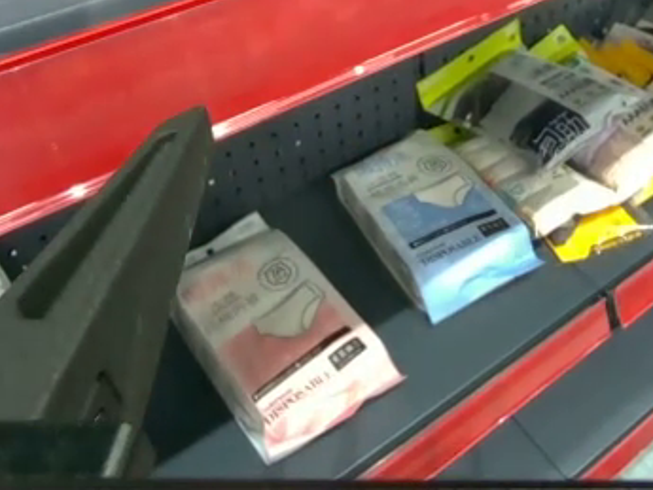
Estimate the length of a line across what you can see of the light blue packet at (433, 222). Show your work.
Real span ≈ 12.6 cm
Opposite edges: (380, 260), (487, 185)
Span in the image = √((487 − 380)² + (260 − 185)²) = 131 px
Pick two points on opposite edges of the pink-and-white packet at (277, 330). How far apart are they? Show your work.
Real span ≈ 12.3 cm
Opposite edges: (208, 374), (338, 293)
Span in the image = √((338 − 208)² + (374 − 293)²) = 153 px
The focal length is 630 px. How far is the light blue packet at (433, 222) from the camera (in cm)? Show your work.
Depth = focal length × real span / span in the image = 630 × 12.6 / 131 = 60.6 cm
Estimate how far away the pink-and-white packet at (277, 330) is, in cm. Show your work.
Depth = focal length × real span / span in the image = 630 × 12.3 / 153 = 50.6 cm
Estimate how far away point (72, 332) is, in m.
0.079
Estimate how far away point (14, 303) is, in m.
0.082
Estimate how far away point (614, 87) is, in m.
0.646
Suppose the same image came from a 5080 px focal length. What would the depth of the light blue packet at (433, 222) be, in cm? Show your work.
Depth = focal length × real span / span in the image = 5080 × 12.6 / 131 = 488.6 cm
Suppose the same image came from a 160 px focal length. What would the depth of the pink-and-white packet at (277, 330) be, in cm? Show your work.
Depth = focal length × real span / span in the image = 160 × 12.3 / 153 = 12.9 cm
